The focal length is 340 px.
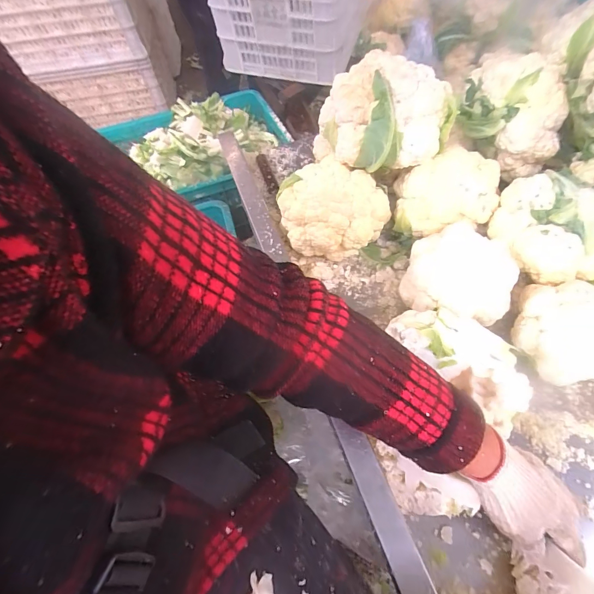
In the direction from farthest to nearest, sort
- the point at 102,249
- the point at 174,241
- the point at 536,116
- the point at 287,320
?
the point at 536,116
the point at 287,320
the point at 174,241
the point at 102,249

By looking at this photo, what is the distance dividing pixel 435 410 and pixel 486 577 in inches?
9.19

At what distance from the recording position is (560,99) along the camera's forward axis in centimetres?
49.5

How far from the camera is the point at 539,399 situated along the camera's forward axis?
459 mm

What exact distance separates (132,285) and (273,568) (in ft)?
0.93

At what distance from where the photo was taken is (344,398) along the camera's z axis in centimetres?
30.4

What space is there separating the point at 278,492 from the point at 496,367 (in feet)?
0.92

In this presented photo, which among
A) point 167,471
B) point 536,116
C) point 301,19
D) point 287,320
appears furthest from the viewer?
point 301,19

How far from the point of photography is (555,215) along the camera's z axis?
45.1cm

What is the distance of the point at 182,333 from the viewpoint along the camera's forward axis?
0.21 m

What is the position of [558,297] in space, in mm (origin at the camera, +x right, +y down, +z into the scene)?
(347, 0, 432)

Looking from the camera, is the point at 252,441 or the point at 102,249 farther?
the point at 252,441

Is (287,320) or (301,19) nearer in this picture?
(287,320)

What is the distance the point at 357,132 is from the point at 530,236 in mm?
285

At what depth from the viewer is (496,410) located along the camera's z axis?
39.0 centimetres

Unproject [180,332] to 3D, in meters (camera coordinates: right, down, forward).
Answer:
(-0.068, 0.020, 0.213)

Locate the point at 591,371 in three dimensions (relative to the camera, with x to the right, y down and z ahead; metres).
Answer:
(0.369, 0.093, 0.408)

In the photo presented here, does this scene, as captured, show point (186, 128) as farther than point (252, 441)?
Yes

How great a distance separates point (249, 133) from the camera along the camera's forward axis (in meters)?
0.89

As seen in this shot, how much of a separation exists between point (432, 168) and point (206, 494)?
496 millimetres

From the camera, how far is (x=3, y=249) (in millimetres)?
111

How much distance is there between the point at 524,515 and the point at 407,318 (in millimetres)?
218

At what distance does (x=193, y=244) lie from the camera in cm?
20.5
